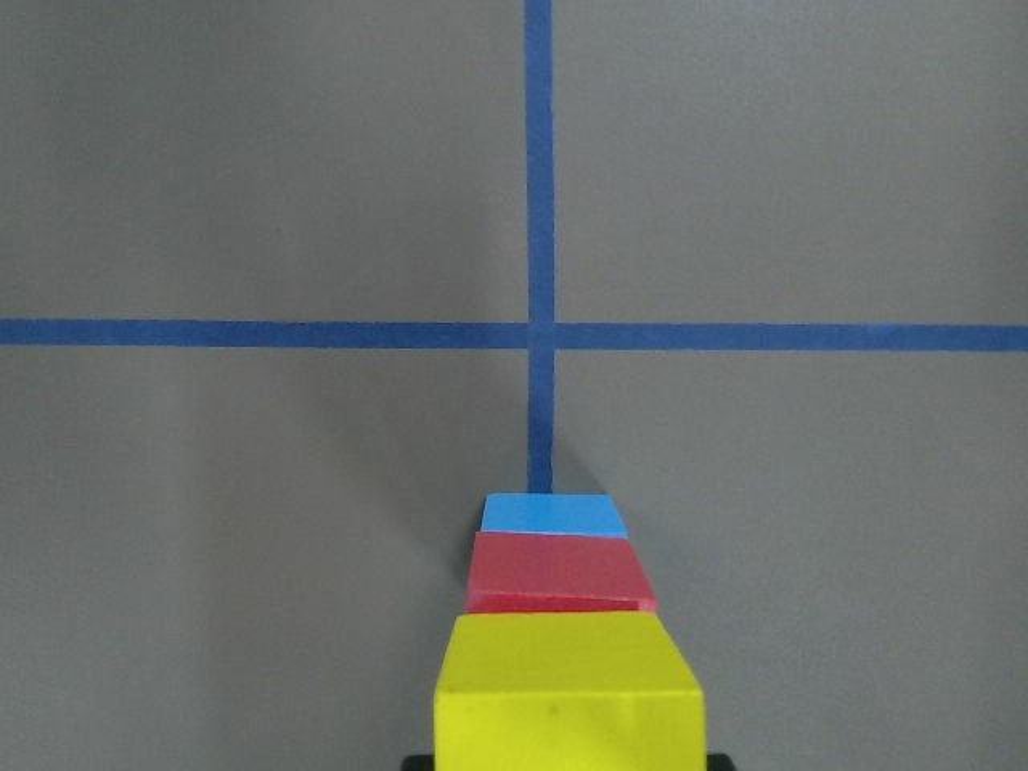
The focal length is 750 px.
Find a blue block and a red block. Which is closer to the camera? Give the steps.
Blue block: pixel (511, 513), depth ~ 26.5 cm
Red block: pixel (522, 571), depth ~ 21.2 cm
Comparison: 21.2 < 26.5
Answer: red block
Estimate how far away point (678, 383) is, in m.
0.285
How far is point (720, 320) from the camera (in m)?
0.282
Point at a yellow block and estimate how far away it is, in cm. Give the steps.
Pixel: (540, 691)
Edge pixels: (436, 691), (701, 691)
Span in pixels = 701 - 436 = 265 px
Actual span ~ 4.9 cm
Distance from the camera = focal length * actual span / span in pixels = 750 * 4.9 / 265 = 13.9 cm
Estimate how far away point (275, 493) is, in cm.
29.2
